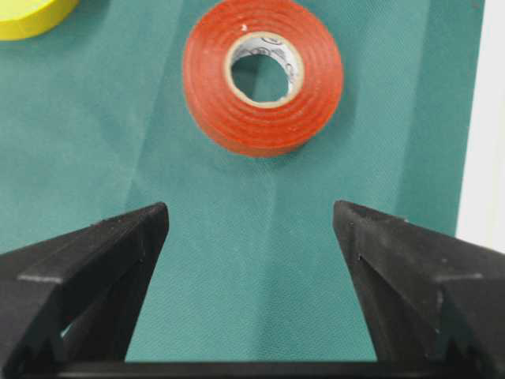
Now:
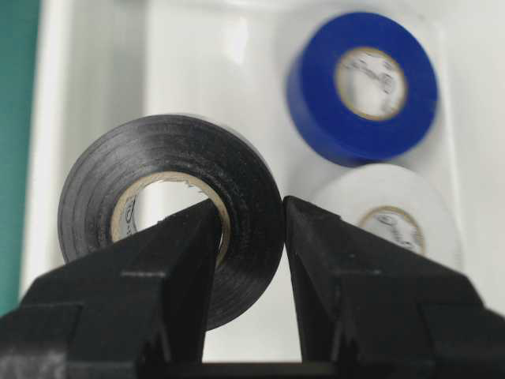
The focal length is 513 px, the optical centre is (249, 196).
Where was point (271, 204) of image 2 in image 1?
moved
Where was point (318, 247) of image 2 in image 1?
on the gripper
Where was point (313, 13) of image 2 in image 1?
out of view
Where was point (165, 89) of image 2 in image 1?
out of view
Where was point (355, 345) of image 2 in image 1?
on the gripper
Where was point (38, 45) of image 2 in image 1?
out of view
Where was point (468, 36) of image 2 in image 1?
out of view
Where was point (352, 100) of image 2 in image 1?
out of view
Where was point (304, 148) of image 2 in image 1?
out of view
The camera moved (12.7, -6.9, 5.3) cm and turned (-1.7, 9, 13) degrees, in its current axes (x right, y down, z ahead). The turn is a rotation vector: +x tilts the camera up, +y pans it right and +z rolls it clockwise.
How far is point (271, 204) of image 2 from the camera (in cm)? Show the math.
Match in image 1: it moved, so can't triangulate
Depth by eye ≈ 14.4 cm
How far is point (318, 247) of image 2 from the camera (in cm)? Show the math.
Match in image 1: it moves with the camera, so can't triangulate
Depth by eye ≈ 11.1 cm
